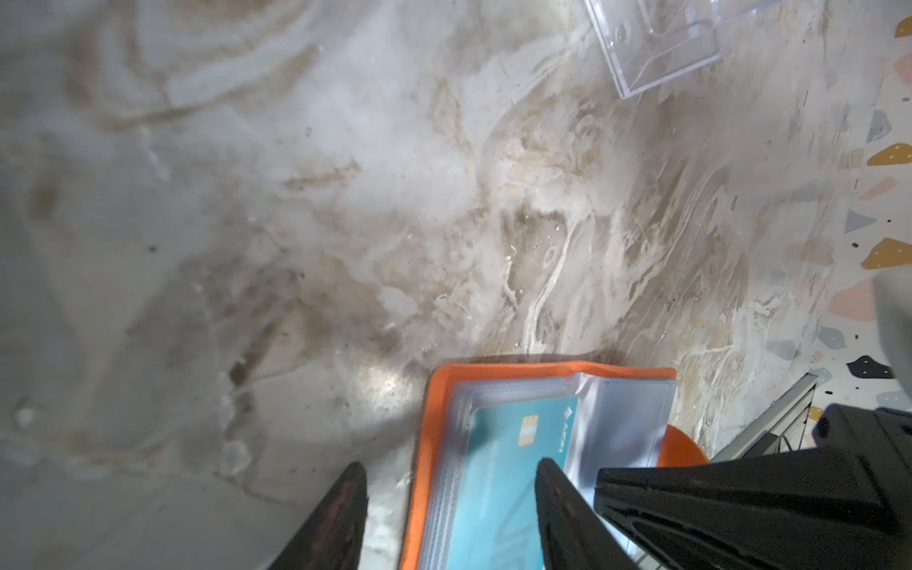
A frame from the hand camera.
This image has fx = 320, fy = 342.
The gripper must shift which way to line up with the teal credit card, left or right? Format: JSON
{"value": "right"}
Going 4 centimetres along the direction the fingers point: short of the teal credit card still? Format: JSON
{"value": false}
